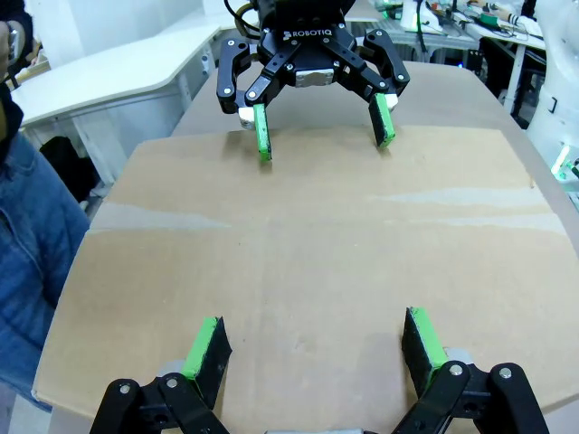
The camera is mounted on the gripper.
| distance camera to pixel x=348, y=408 | 11.9 cm |
| larger camera distance pixel x=216, y=212 or pixel x=271, y=353 | pixel x=216, y=212 |
| range to pixel x=268, y=196 | 22.0 cm |
| pixel x=487, y=363 depth estimate | 12.2 cm |
| less depth (pixel x=387, y=341 vs pixel x=245, y=312) | pixel x=387, y=341 |
| real distance pixel x=271, y=353 to pixel x=268, y=196 | 10.9 cm |
| d(pixel x=216, y=212, pixel x=487, y=363) | 18.1 cm |
